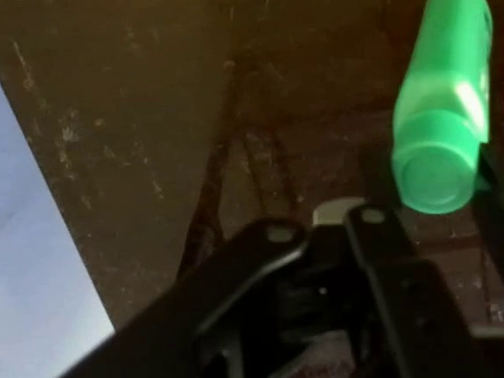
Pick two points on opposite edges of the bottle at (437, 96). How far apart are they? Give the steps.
Physical size ≈ 2.5 cm
Edge pixels: (397, 95), (489, 99)
Apparent size = sqrt((489 - 397)^2 + (99 - 95)^2) = 92 px
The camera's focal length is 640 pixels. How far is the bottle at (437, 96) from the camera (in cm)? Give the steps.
Depth = focal length * physical size / apparent size = 640 * 2.5 / 92 = 17.4 cm
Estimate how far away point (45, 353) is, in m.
0.79
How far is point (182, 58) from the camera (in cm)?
35.6
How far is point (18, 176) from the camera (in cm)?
79.0
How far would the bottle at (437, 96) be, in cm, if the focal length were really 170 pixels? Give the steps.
Depth = focal length * physical size / apparent size = 170 * 2.5 / 92 = 4.6 cm
